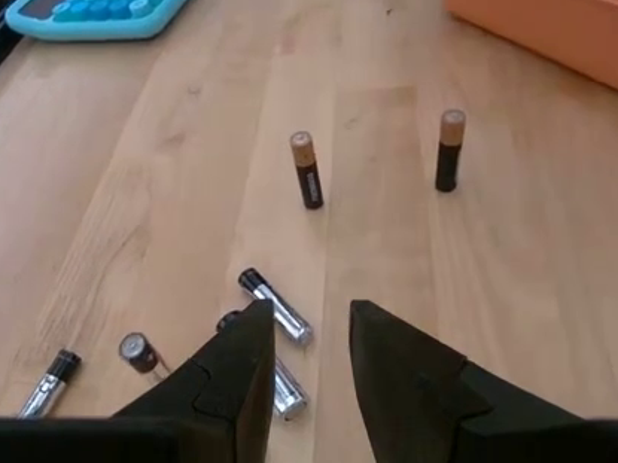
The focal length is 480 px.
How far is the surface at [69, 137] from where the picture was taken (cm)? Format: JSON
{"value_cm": 31.9}
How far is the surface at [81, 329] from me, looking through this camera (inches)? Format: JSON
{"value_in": 8.7}
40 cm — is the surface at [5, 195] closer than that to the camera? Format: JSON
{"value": true}
